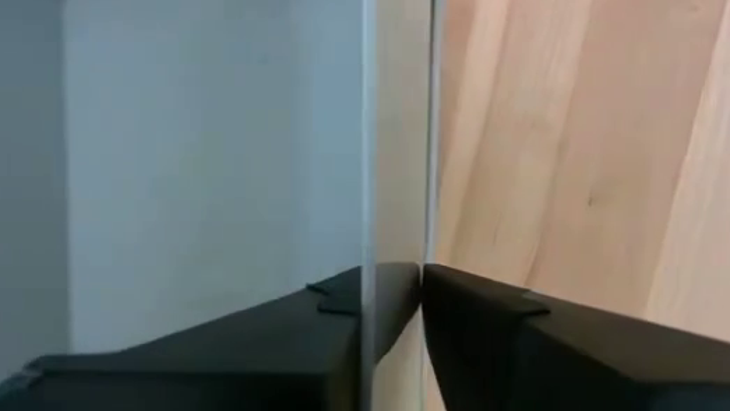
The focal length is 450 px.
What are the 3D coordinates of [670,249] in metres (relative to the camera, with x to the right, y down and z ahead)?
(0.119, 0.017, 0.175)

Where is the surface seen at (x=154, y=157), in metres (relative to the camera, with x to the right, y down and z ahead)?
(-0.087, -0.020, 0.184)

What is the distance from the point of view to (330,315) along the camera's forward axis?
0.197 ft

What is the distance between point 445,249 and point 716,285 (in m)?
0.103

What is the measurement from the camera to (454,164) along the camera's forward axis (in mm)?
191

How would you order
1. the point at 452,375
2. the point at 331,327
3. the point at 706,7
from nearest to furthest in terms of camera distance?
the point at 331,327 → the point at 452,375 → the point at 706,7

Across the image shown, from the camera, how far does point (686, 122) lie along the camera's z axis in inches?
6.75

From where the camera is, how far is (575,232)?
18.2 centimetres

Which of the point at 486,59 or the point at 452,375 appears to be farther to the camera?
the point at 486,59

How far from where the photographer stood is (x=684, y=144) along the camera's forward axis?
172 millimetres

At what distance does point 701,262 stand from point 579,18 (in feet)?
0.345

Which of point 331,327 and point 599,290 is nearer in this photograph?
point 331,327

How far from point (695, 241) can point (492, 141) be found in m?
0.086

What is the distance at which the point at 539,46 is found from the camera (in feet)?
0.594

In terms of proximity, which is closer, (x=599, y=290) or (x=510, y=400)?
(x=510, y=400)

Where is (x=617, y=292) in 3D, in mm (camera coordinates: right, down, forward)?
(101, 35, 180)

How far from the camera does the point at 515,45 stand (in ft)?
0.600

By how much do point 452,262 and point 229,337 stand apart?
0.154 meters

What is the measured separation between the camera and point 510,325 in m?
0.063

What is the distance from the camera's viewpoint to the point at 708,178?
0.561 ft

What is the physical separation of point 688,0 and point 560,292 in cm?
12.1

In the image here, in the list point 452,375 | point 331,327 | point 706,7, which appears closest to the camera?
point 331,327
